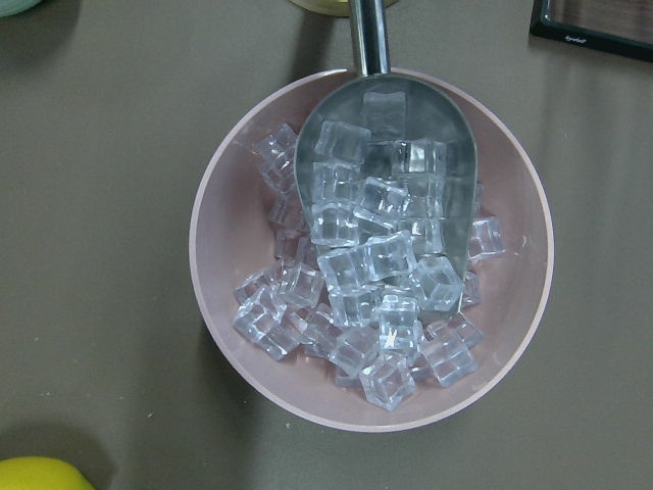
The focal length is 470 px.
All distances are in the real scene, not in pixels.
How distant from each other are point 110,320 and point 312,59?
248 mm

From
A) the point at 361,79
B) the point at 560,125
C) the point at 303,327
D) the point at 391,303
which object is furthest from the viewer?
the point at 560,125

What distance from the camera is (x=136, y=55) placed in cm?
35.9

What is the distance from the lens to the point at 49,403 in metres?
0.337

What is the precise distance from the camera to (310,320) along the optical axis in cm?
29.5

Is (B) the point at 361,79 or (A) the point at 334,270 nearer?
(B) the point at 361,79

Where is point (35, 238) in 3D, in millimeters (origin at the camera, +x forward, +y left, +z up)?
(345, 214, 4)

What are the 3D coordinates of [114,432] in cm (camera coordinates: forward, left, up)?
(33.8, 15.3, -13.5)

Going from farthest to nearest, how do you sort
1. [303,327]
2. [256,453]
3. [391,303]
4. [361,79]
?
[256,453] > [303,327] > [391,303] > [361,79]

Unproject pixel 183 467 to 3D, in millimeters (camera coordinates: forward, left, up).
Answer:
(338, 104, -160)

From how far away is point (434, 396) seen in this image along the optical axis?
0.900ft

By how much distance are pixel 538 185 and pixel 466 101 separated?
62 mm

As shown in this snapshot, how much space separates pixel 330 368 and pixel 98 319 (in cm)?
17.5

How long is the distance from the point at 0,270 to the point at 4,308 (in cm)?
2.8

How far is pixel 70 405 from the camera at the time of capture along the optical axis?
1.107ft

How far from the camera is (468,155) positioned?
253 millimetres

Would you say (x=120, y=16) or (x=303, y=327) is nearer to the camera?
(x=303, y=327)

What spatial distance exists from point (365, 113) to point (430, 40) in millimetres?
150

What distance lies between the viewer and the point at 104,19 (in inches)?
14.17

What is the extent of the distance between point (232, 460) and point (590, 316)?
0.950 ft

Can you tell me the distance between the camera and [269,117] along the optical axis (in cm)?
27.5

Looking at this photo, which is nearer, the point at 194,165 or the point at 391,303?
the point at 391,303

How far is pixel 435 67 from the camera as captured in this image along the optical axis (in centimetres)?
37.1
